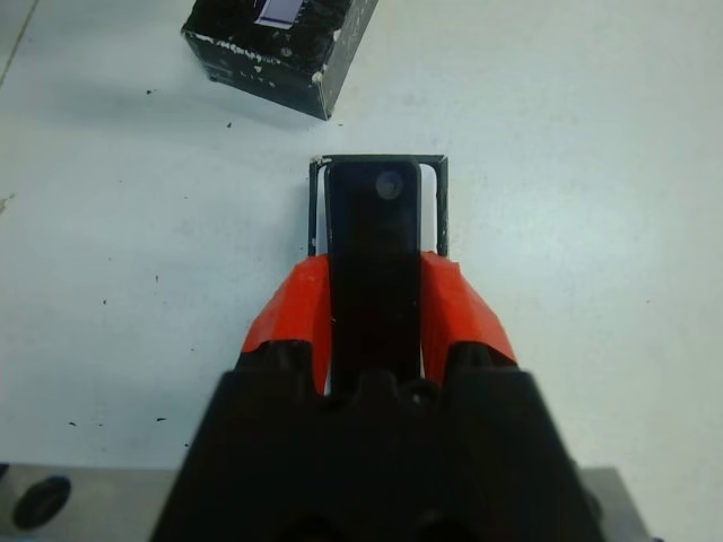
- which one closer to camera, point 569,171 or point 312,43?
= point 312,43
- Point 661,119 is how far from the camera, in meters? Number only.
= 0.150
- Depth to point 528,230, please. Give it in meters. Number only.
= 0.144
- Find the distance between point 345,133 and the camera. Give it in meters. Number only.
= 0.145
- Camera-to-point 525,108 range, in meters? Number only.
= 0.148
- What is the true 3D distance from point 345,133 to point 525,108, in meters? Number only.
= 0.081
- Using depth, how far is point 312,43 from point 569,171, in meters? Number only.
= 0.117
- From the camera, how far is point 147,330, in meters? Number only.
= 0.136
